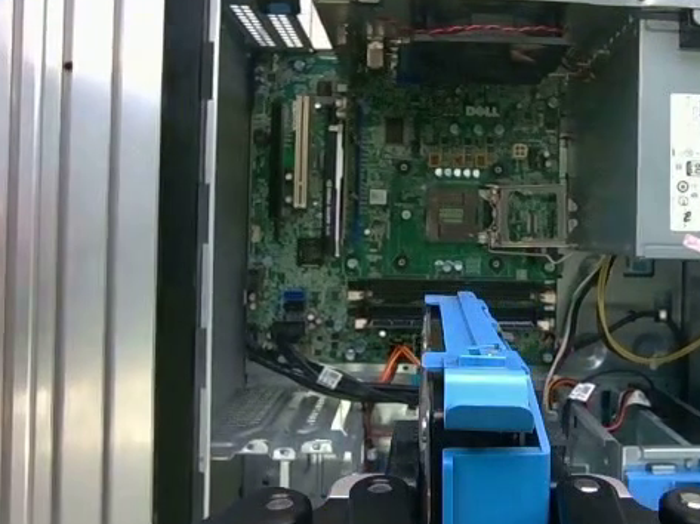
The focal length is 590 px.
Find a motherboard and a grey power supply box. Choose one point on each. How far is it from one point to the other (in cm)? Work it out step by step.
Motherboard: at (397, 193), depth ≈ 46.6 cm
Grey power supply box: at (672, 148), depth ≈ 33.2 cm
Difference across the image ≈ 16.6 cm
Depth difference = 46.6 - 33.2 = 13.4 cm
Straight-line distance = √(difference across the image² + depth difference²) = √(16.6² + 13.4²) = 21.3 cm
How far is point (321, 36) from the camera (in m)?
0.435
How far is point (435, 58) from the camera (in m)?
0.362
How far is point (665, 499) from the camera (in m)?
0.116
